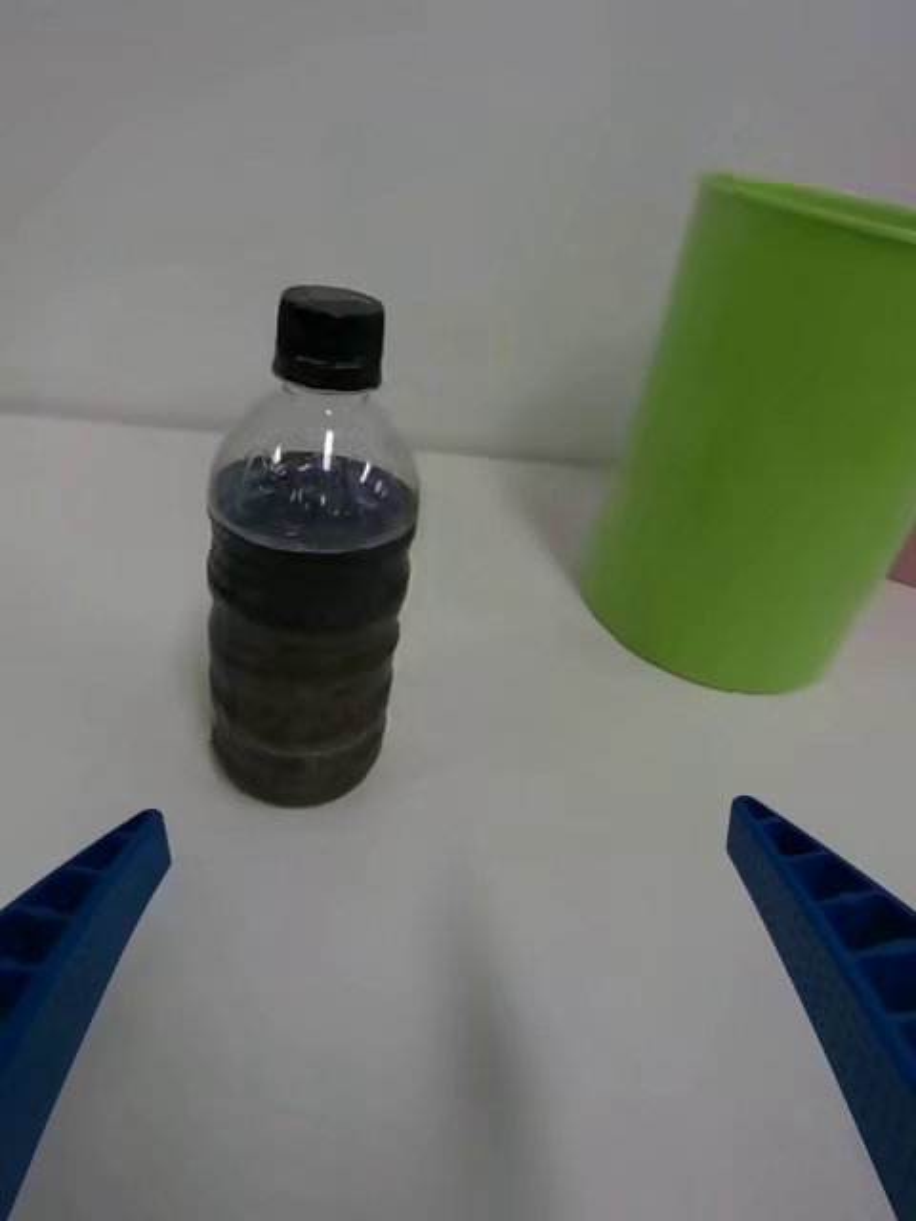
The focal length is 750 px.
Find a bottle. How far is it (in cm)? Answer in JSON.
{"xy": [304, 571], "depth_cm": 23.0}
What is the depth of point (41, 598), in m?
0.370
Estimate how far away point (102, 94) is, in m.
0.427
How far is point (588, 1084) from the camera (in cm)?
22.3
